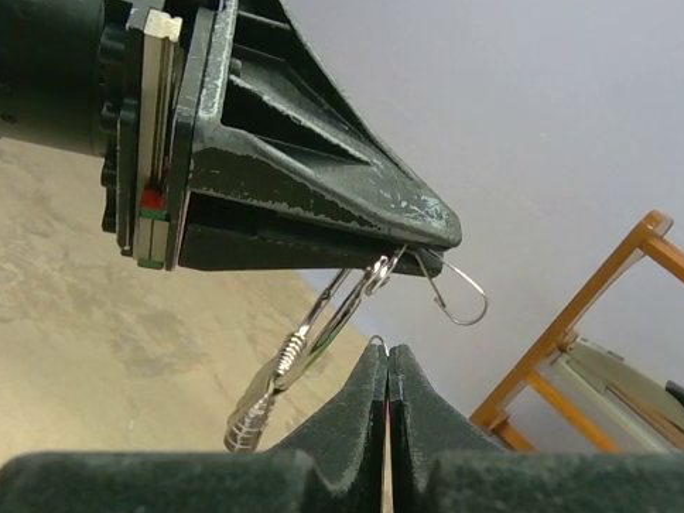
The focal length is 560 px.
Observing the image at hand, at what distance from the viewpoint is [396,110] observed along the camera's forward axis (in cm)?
66.9

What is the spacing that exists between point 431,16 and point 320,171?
0.552 metres

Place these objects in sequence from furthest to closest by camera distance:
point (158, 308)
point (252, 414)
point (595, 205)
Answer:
point (595, 205) > point (158, 308) > point (252, 414)

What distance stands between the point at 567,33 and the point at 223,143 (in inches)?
21.33

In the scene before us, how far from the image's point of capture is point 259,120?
0.510ft

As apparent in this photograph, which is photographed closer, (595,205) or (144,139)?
(144,139)

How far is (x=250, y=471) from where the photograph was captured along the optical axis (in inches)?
1.33

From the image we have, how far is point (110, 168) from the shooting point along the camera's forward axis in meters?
0.154

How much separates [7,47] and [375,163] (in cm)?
9.7

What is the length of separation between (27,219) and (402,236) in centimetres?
47.5

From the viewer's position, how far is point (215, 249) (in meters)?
0.164

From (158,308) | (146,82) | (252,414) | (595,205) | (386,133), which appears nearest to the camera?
(146,82)

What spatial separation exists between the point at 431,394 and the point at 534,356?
13.32 inches

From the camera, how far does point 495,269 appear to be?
61.8 cm

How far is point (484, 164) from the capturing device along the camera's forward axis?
618mm

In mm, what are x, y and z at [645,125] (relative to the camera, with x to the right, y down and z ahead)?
(299, -130, 531)

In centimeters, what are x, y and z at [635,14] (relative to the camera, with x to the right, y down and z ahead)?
(28.6, -23.6, 53.1)

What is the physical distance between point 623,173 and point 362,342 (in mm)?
340

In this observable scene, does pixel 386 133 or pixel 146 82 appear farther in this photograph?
pixel 386 133

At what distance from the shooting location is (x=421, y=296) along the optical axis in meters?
0.665

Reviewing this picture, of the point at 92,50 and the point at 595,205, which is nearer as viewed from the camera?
the point at 92,50

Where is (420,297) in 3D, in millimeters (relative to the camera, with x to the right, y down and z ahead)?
(95, 50, 667)

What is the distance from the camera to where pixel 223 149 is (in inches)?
5.31
